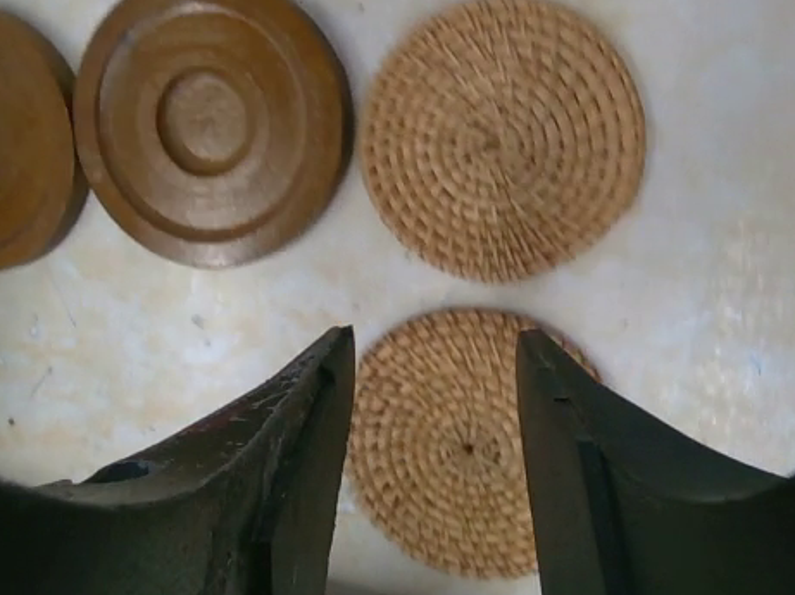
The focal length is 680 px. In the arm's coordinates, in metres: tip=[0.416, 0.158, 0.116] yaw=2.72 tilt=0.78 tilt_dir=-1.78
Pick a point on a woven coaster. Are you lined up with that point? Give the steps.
Woven coaster: pixel (504, 130)
Going straight down, the gripper lands at: (492, 272)
Offset right in the image ≈ 0.004 m
Offset up in the image ≈ 0.050 m
Image right, in the arm's axes = (cos(yaw), sin(yaw)) = (cos(2.72), sin(2.72)) = (-0.912, 0.409)
Image up, in the arm's axes = (-sin(yaw), cos(yaw)) = (-0.409, -0.912)
Move = offset right × image right + offset up × image up = 0.004 × (-0.912, 0.409) + 0.050 × (-0.409, -0.912) = (-0.024, -0.044) m
Target = tip + move = (0.416, 0.158) + (-0.024, -0.044) = (0.392, 0.114) m
Length of the move = √((-0.024)² + (-0.044)²) = 0.050 m
Lined up (within 0.02 m)? 0.050 ≥ 0.02, so no
